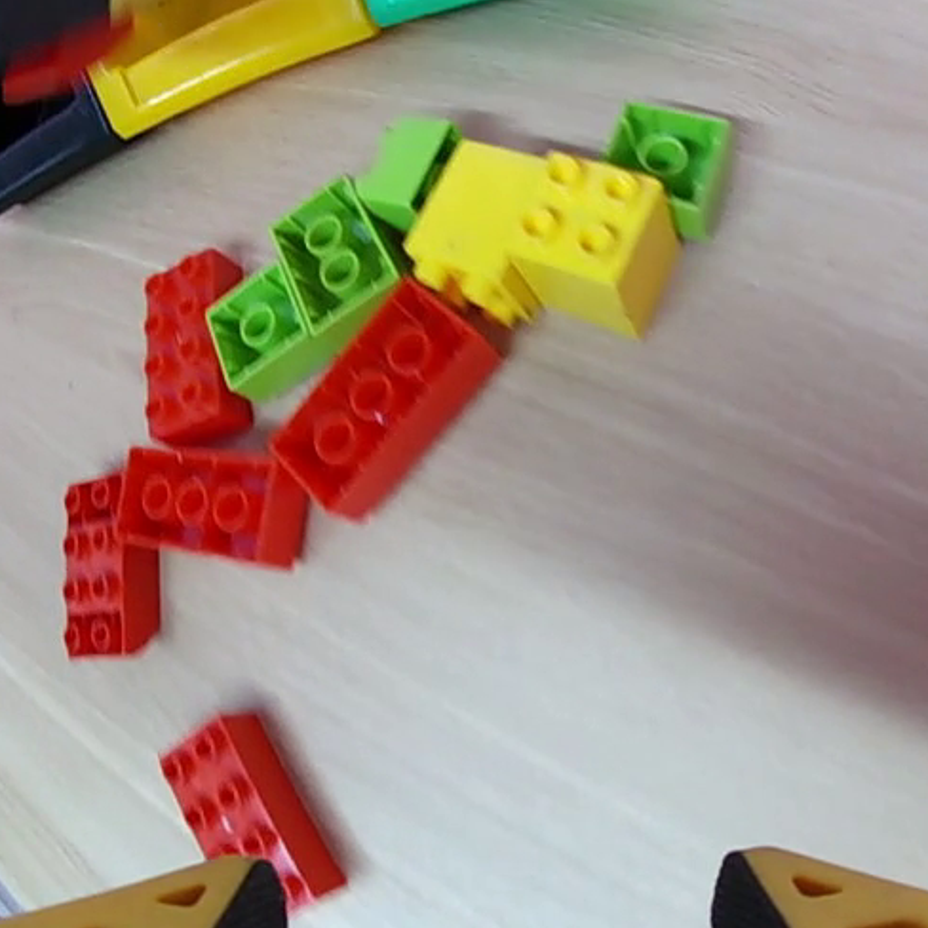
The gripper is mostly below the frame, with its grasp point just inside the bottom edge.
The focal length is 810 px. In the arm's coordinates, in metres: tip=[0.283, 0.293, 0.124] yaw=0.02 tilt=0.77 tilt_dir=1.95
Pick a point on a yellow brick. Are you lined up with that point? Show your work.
Yellow brick: at (470, 215)
Spot straight below the gripper: (643, 783)
Gap right in the image: about -0.034 m
Gap up in the image: about 0.150 m
Image right, in the arm's axes = (cos(yaw), sin(yaw)) = (cos(0.02), sin(0.02)) = (1.000, 0.020)
Image up, in the arm's axes = (-sin(yaw), cos(yaw)) = (-0.020, 1.000)
Move = gap right * image right + gap up * image up = -0.034 * (1.000, 0.020) + 0.150 * (-0.020, 1.000) = (-0.037, 0.149) m
Target = tip + move = (0.283, 0.293) + (-0.037, 0.149) = (0.246, 0.442) m
Length of the move = sqrt((-0.037)^2 + 0.149^2) = 0.154 m
Lined up (within 0.02 m)? 0.154 >= 0.02, so no
